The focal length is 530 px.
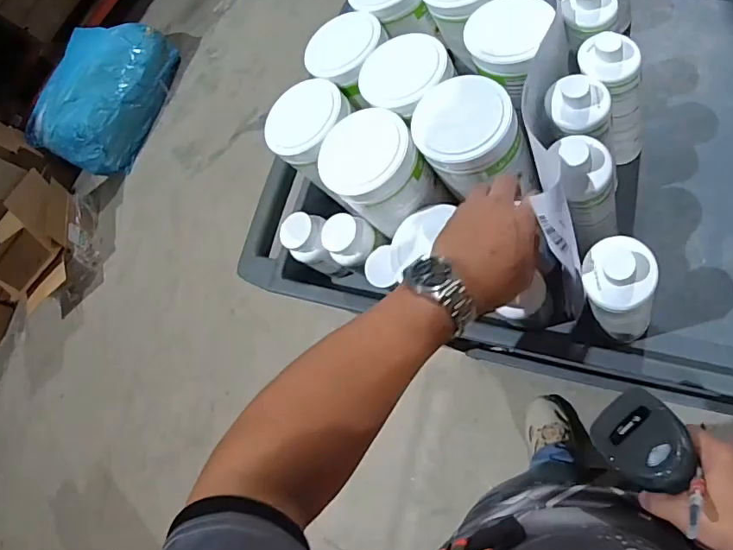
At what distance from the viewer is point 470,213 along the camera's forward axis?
429mm

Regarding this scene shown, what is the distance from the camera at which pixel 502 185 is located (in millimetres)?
443

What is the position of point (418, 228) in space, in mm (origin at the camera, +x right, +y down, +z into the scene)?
(54, -48, 550)

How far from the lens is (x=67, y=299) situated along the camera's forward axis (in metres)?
2.298

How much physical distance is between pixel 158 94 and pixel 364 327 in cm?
244.1

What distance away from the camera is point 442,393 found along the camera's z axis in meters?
1.394

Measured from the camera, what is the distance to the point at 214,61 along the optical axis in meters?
2.369

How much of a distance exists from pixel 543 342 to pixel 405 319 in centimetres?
21.4

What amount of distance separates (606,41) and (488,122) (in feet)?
0.455

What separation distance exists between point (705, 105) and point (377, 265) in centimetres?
45.9

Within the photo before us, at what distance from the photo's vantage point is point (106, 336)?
6.861 feet

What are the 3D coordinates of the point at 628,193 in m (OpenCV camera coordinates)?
(0.309, -0.103, 0.577)

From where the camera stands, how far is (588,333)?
54.8cm

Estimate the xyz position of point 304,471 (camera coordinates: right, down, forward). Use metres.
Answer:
(-0.042, 0.119, 0.313)

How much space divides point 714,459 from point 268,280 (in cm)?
54.7

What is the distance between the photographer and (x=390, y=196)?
20.91 inches

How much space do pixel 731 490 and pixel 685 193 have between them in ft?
1.235

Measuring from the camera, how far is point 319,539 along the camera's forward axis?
141.3 centimetres
